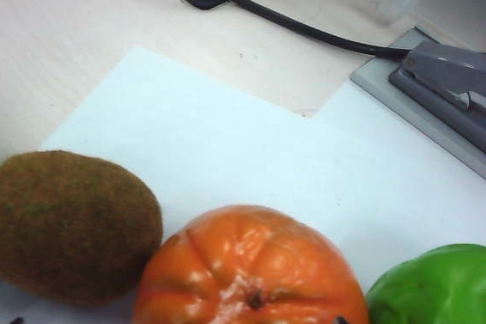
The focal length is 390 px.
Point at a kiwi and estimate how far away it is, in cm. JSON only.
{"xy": [67, 223], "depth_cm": 13.7}
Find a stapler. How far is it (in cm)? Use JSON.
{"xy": [443, 76], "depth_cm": 24.7}
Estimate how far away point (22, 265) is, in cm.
13.6
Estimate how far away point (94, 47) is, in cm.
25.6
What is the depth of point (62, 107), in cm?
22.6
